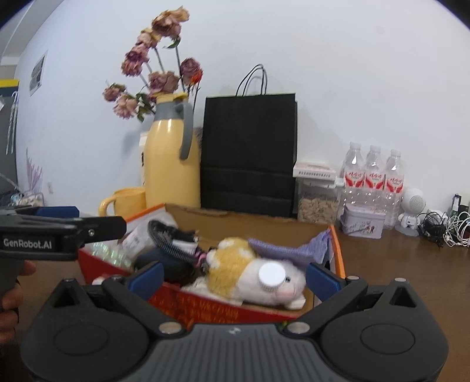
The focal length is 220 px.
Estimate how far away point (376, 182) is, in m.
0.490
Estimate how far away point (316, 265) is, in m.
0.122
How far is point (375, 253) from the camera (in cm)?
38.2
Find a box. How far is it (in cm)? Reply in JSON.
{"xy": [214, 226], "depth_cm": 41.0}
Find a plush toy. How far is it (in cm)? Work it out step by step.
Location: (237, 277)
Endpoints: (207, 263), (303, 289)
Span in the image = √((303 - 207)² + (289 - 263)²) = 99 px
Real span ≈ 11.1 cm
Distance = focal length × real span / span in the image = 220 × 11.1 / 99 = 24.7 cm
